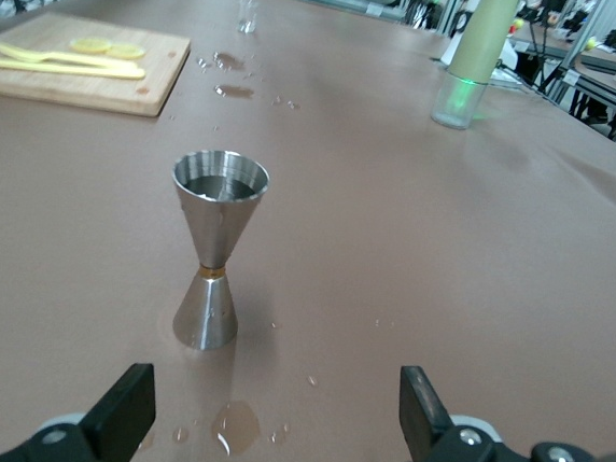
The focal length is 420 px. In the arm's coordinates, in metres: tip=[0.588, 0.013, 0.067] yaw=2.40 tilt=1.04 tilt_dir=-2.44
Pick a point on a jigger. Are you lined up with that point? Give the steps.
Jigger: at (221, 184)
Where the gripper would land if it went straight down: (255, 460)
Offset right in the image ~ -0.039 m
Offset up in the image ~ 0.093 m
Image right, in the arm's axes = (cos(yaw), sin(yaw)) = (cos(2.40), sin(2.40)) = (-0.737, 0.675)
Image up, in the arm's axes = (-sin(yaw), cos(yaw)) = (-0.675, -0.737)
Move = offset right * image right + offset up * image up = -0.039 * (-0.737, 0.675) + 0.093 * (-0.675, -0.737) = (-0.034, -0.095) m
Target = tip + move = (0.588, 0.013) + (-0.034, -0.095) = (0.554, -0.082) m
Distance to move = sqrt((-0.034)**2 + (-0.095)**2) = 0.101 m
Lined up (within 0.02 m)? 0.101 >= 0.02, so no
